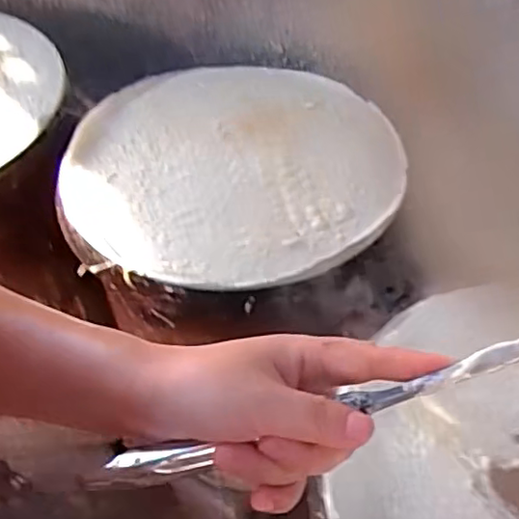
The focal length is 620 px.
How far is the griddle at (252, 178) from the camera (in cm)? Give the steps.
Edge pixels: (57, 178), (406, 178)
Physical size ≈ 38.5 cm
Size in the image = 406 − 57 = 349 px
Depth = focal length × physical size ÷ size in the image = 620 × 38.5 ÷ 349 = 68.4 cm
